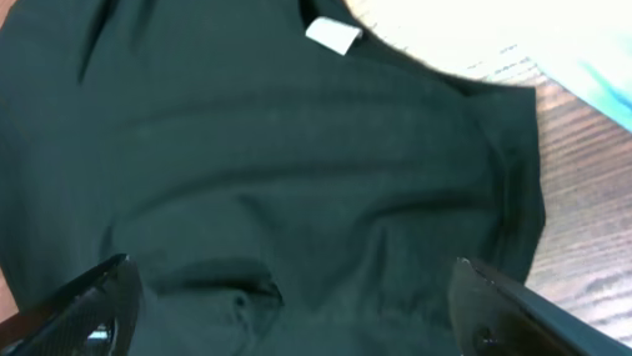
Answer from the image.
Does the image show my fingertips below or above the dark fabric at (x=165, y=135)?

below

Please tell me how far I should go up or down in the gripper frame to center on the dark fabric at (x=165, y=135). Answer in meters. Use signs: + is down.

+0.071

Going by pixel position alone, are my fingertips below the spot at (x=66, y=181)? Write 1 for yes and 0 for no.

1

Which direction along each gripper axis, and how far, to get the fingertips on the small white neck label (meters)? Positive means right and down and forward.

+0.022, -0.020, +0.193

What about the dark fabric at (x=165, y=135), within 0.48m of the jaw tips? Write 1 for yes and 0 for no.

1

